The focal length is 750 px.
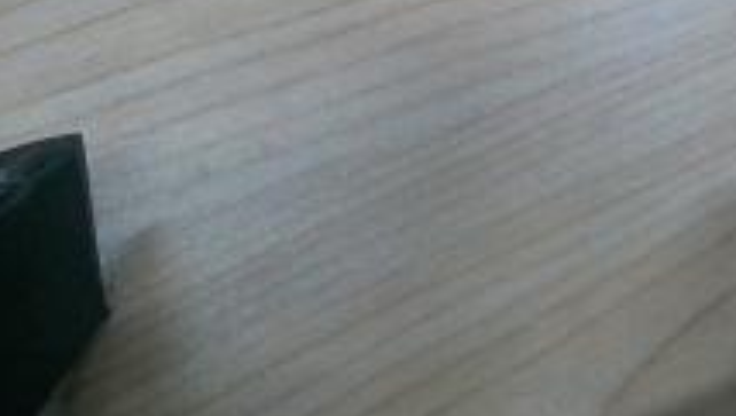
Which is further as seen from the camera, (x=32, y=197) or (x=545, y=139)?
(x=545, y=139)

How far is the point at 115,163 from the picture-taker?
0.345 feet

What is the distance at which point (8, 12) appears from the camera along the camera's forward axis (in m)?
0.114

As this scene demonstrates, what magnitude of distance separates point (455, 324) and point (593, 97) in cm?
3.9

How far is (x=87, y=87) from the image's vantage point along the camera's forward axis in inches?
4.31

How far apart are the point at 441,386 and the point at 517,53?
50mm

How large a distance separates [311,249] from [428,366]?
2.1 cm

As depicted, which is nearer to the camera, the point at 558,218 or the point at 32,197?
the point at 32,197

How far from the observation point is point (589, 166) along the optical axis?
103mm

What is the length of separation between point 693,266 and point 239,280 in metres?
0.060

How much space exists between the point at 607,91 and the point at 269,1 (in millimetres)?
53

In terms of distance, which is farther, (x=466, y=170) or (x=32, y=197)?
(x=466, y=170)

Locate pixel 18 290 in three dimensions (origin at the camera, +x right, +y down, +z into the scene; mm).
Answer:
(-33, 8, 73)

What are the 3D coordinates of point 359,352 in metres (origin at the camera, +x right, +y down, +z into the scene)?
(-0.001, 0.018, 0.096)

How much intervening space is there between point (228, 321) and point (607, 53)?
2.62 inches

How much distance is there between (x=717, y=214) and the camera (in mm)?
100

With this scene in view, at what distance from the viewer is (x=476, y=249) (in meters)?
0.100

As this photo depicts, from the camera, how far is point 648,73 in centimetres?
10.8

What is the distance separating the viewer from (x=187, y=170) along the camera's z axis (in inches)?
4.12

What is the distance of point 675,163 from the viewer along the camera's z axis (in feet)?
0.338

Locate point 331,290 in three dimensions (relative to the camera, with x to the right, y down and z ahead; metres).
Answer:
(-0.005, 0.011, 0.098)
